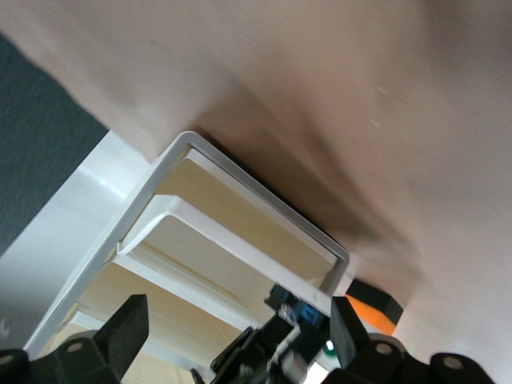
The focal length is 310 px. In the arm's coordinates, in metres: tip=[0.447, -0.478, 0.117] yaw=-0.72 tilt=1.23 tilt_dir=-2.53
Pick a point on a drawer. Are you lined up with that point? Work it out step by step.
Drawer: pixel (240, 249)
Spot straight below the gripper: (345, 136)
Error right in the picture ≈ -0.031 m
Error up in the picture ≈ -0.101 m
Picture right, in the arm's axes = (cos(yaw), sin(yaw)) = (cos(-0.72), sin(-0.72)) = (0.752, -0.659)
Picture up, in the arm's axes = (-sin(yaw), cos(yaw)) = (0.659, 0.752)
Move = error right * picture right + error up * picture up = -0.031 * (0.752, -0.659) + (-0.101) * (0.659, 0.752) = (-0.090, -0.056) m
Goal = tip + move = (0.447, -0.478) + (-0.090, -0.056) = (0.357, -0.534) m
Distance to move = sqrt((-0.090)^2 + (-0.056)^2) = 0.106 m
Lined up (within 0.02 m)? 0.106 >= 0.02, so no
